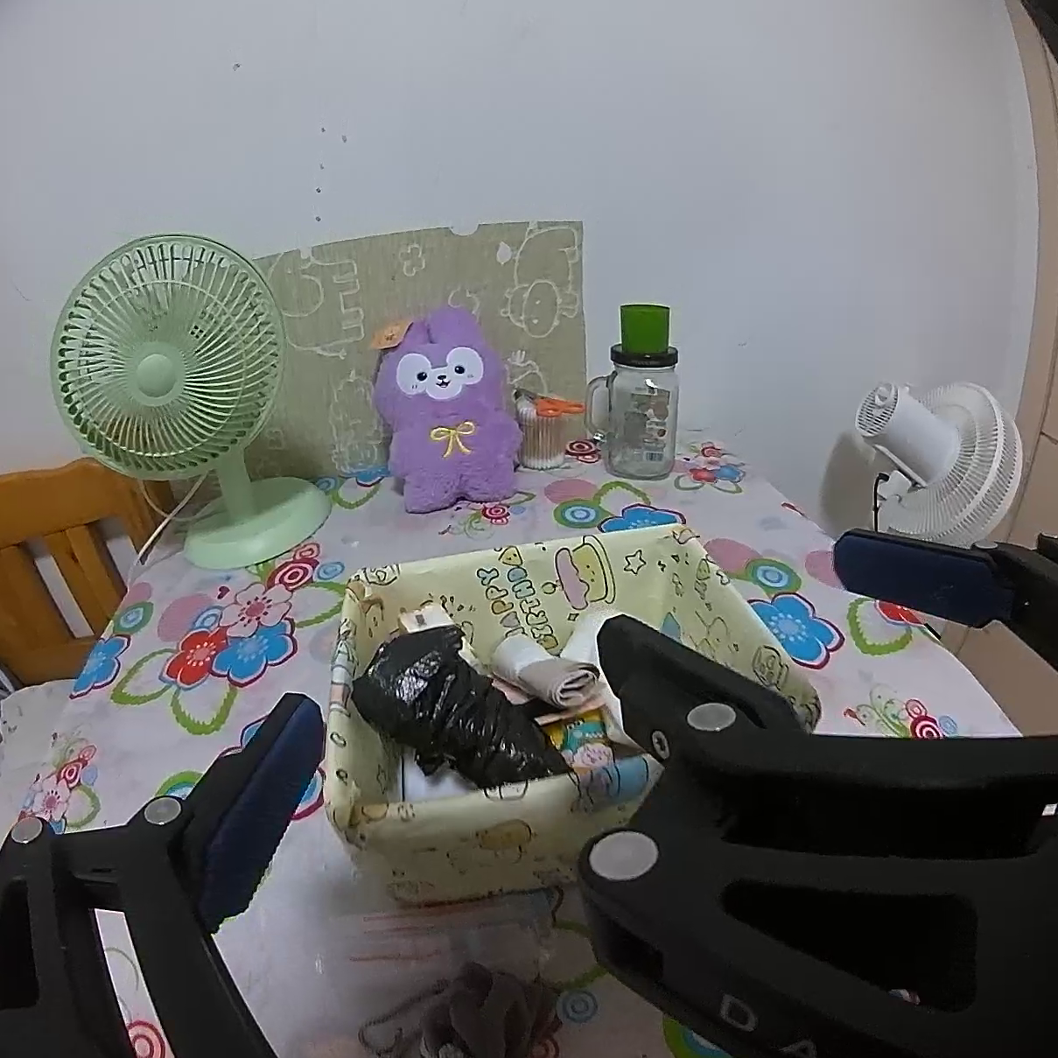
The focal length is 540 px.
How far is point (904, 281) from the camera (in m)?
0.65
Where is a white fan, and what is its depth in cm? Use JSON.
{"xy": [950, 441], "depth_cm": 58.8}
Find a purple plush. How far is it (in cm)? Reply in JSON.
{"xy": [440, 381], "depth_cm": 52.6}
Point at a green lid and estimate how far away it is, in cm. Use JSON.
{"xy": [644, 322], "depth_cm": 49.8}
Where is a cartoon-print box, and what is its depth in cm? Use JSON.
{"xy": [518, 836], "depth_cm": 17.6}
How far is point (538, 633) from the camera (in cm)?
32.0
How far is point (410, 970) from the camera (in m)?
0.19
